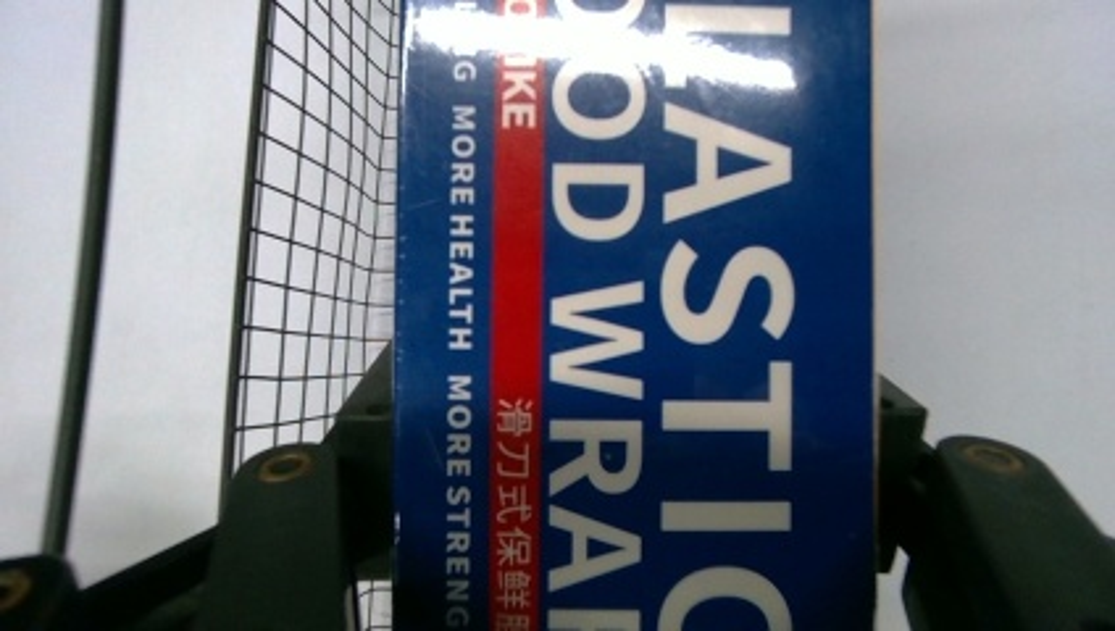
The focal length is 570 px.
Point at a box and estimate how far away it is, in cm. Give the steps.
Pixel: (637, 372)
Edge pixels: (398, 315), (871, 315)
Size in the image = 871 - 398 = 473 px
Physical size ≈ 4.7 cm
Depth = focal length · physical size / size in the image = 570 · 4.7 / 473 = 5.7 cm
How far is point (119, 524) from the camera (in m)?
0.24
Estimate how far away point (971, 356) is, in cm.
17.2
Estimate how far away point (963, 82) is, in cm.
18.0
